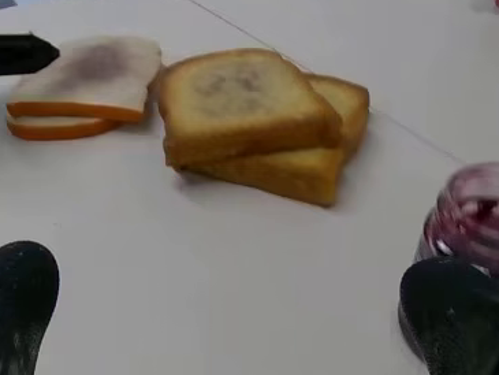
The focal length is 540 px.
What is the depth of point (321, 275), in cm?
28.9
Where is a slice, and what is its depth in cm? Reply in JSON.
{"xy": [231, 104], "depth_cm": 35.7}
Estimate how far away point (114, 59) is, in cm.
48.0
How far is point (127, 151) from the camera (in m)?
0.39
